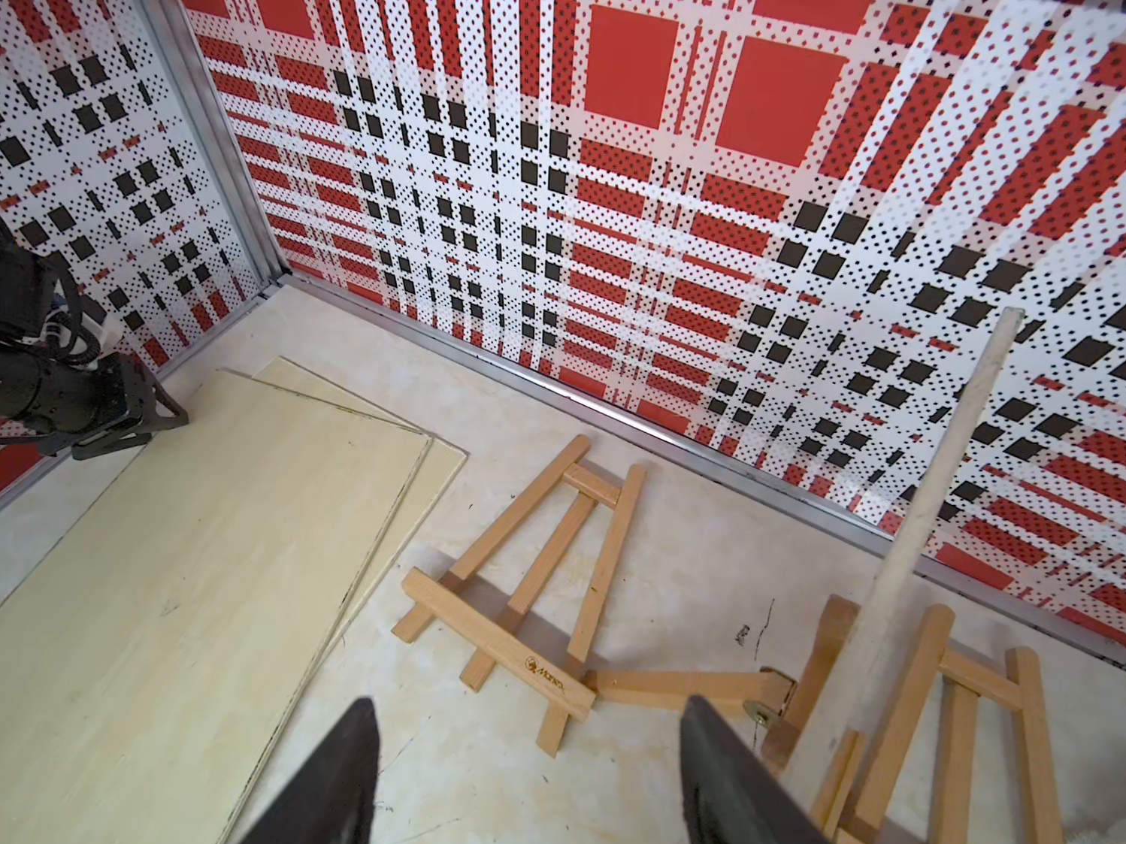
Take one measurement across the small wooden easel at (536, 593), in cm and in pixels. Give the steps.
Physical span ≈ 26.7 cm
Edge pixels: (466, 684), (637, 464)
Span in the image = √((637 − 466)² + (684 − 464)²) = 279 px
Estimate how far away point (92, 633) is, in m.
0.46
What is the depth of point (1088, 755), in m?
0.43
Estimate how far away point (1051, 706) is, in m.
0.46
